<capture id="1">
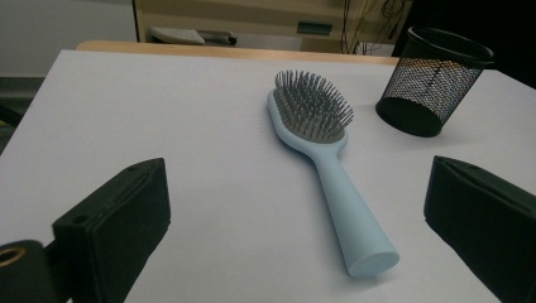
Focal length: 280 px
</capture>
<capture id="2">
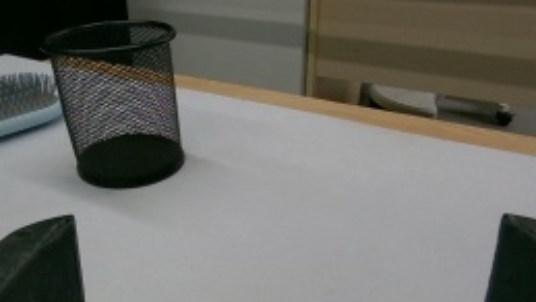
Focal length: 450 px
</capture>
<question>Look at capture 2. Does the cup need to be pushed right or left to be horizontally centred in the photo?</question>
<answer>right</answer>
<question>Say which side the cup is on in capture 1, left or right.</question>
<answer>right</answer>
